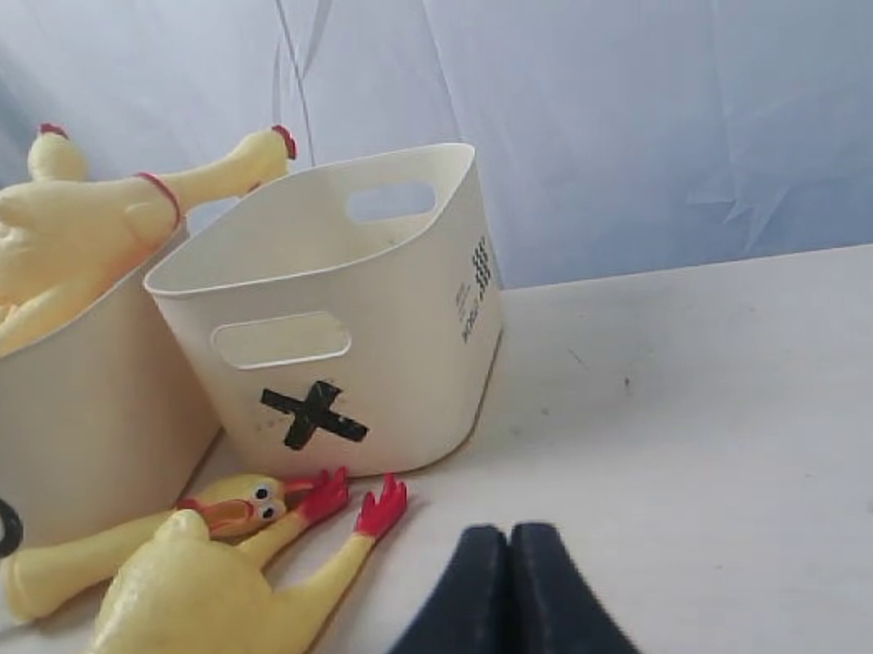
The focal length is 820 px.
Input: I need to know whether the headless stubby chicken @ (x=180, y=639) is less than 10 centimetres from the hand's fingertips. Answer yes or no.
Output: no
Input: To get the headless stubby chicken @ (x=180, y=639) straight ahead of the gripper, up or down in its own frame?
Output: down
